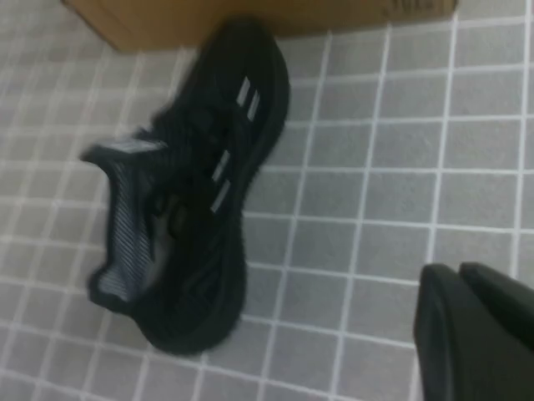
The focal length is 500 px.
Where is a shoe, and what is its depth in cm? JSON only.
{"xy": [173, 273], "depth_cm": 36.5}
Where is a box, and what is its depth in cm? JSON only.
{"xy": [134, 25], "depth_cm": 45.4}
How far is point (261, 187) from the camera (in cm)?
39.2
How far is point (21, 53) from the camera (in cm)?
58.8
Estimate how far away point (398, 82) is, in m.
0.376
